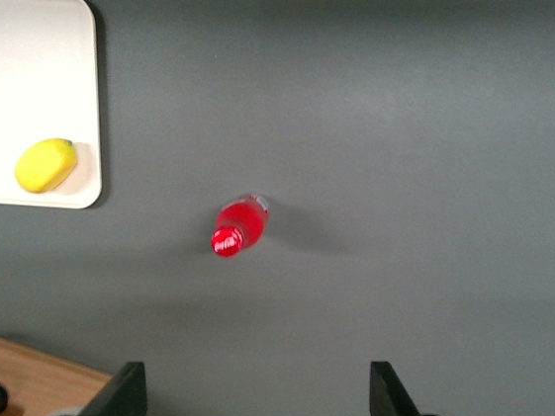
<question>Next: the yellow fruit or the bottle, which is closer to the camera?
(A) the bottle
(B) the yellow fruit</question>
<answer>A</answer>
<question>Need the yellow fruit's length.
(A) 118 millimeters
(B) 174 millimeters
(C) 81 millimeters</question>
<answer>C</answer>
